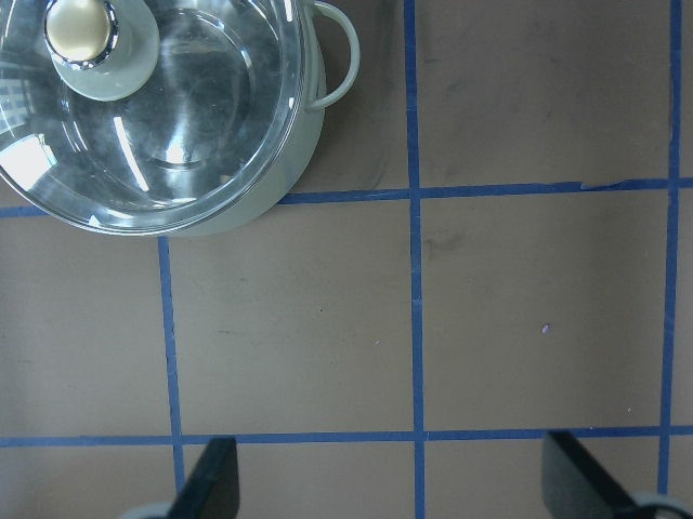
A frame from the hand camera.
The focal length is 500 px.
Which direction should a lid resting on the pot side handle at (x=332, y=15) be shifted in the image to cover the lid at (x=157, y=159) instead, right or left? Left
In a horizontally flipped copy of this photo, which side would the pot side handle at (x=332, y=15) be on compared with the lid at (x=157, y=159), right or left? Left
